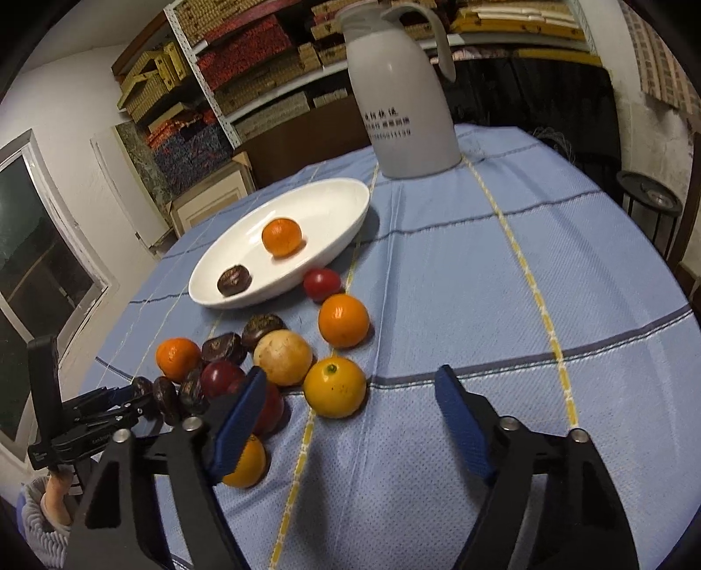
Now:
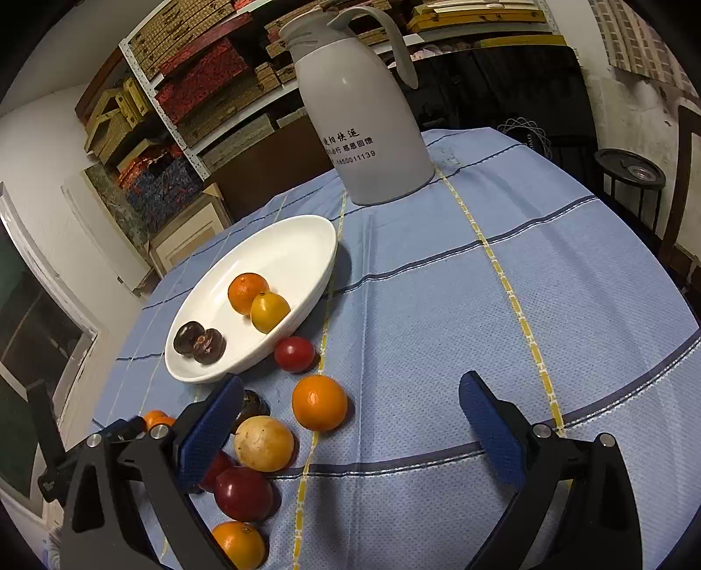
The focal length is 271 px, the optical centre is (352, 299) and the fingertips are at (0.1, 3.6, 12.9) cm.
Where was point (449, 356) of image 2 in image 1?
[462, 295]
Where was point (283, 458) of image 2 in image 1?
[300, 369]
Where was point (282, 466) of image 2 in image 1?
[297, 379]
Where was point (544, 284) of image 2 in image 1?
[549, 250]
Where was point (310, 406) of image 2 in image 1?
[335, 318]
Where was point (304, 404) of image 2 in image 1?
[330, 317]
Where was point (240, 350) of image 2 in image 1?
[268, 279]
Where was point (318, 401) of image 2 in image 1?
[344, 314]
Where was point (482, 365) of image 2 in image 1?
[491, 304]
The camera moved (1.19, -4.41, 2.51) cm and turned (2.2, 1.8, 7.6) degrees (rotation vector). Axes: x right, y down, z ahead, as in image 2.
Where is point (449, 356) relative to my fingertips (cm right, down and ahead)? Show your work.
Match in image 1: (462, 295)
Lens distortion: too large to triangulate
Depth ≈ 16.7 cm
Right of the camera ≈ 6.4 cm
Down from the camera ≈ 3.8 cm
From the fingertips = (right, down, depth) − fingertips = (6.4, 3.8, 16.7) − (0.1, 3.6, 12.9) = (6.3, 0.2, 3.8) cm
Between the fingers? no
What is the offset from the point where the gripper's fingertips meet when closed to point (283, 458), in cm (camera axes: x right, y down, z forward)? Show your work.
Match in image 1: (300, 369)
Lens distortion: too large to triangulate
Depth ≈ 15.0 cm
Right of the camera ≈ -4.5 cm
Down from the camera ≈ 10.4 cm
From the fingertips = (right, down, depth) − fingertips = (-4.5, 10.4, 15.0) − (0.1, 3.6, 12.9) = (-4.6, 6.8, 2.1) cm
Between the fingers? no
